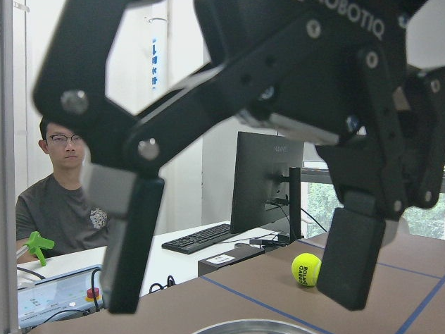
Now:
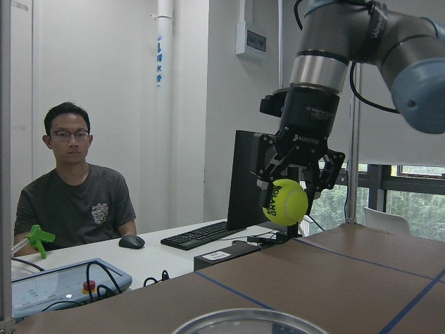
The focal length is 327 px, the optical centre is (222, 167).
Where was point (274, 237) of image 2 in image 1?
[275, 238]
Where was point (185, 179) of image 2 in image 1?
[183, 181]
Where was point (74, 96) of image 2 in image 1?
hidden
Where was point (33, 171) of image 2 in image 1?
[28, 176]
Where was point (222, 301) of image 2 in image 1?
[232, 307]
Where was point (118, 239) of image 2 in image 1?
hidden
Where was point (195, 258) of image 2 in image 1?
[199, 262]
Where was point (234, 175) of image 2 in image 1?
[237, 177]
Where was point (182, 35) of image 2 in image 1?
[177, 37]
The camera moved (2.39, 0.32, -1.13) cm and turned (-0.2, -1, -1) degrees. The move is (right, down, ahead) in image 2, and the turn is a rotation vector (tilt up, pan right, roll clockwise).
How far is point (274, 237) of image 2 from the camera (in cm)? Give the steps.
Same point in image 1: (275, 238)
Lens distortion: small
With the camera's turn undone = (275, 238) rotated by (0.2, 1, 1) degrees = (280, 238)
Shift in x = 280 − 274 = 6 px, too small to triangulate
Depth ≈ 138.0 cm
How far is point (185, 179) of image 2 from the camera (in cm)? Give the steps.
Same point in image 1: (183, 181)
Lens distortion: small
With the camera's turn undone = (183, 181) rotated by (0.2, 1, 1) degrees = (189, 179)
Shift in x = 189 − 185 = 4 px, too small to triangulate
Depth ≈ 248.1 cm
